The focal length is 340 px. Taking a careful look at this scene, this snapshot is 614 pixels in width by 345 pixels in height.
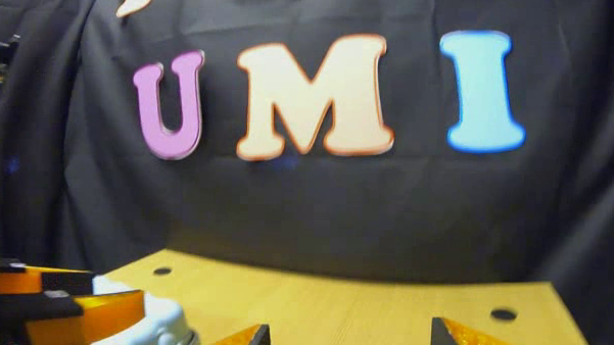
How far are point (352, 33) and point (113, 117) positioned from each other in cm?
80.6

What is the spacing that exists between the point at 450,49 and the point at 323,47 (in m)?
0.309

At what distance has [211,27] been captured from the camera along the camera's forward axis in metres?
0.848

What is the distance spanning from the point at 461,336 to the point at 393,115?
67.8cm

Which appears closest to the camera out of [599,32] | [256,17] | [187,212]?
[599,32]

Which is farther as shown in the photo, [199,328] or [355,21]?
[355,21]

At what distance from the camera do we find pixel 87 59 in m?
0.986

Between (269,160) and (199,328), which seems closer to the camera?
(199,328)

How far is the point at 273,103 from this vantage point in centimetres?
80.8

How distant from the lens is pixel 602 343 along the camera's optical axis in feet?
1.771

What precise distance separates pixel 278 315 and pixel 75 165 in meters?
0.975

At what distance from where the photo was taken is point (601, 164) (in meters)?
0.551

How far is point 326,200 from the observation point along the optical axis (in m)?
0.794

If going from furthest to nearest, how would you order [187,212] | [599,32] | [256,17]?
[187,212]
[256,17]
[599,32]

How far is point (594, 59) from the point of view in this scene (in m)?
0.516

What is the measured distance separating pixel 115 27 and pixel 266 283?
3.732 feet

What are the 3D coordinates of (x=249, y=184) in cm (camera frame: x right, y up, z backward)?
(-15.0, -3.4, -84.9)

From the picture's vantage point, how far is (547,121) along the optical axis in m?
0.589

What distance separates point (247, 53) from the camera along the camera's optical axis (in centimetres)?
82.1

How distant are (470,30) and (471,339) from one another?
78.8cm

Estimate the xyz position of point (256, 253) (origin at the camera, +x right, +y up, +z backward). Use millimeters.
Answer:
(-143, -253, -878)

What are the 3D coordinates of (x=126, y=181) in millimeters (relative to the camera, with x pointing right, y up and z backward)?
(-609, -25, -981)
